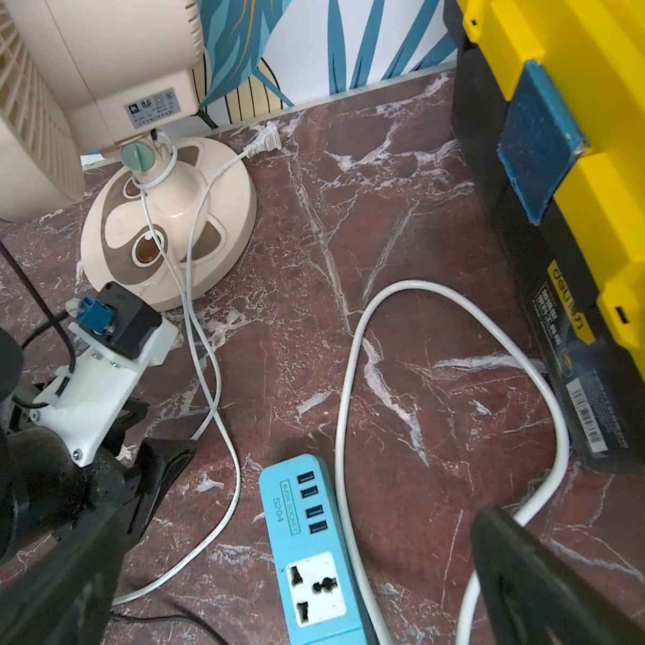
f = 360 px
If you read the image row by row starting at the bottom edge, which of the light-blue power strip or the white plug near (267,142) comes up first?
1: the white plug 2: the light-blue power strip
2
If the wrist turned the camera toward the toolbox near (636,115), would it be turning left or right?
1: right 2: left
1
Splitting the image down the middle, would the right piece hold more or less of the toolbox near (636,115) than the left piece?
1: less 2: more
2
Advising a photographer using on-camera flash on two matching objects: which risks being underexposed, the white plug or the light-blue power strip?
1: the light-blue power strip 2: the white plug
2
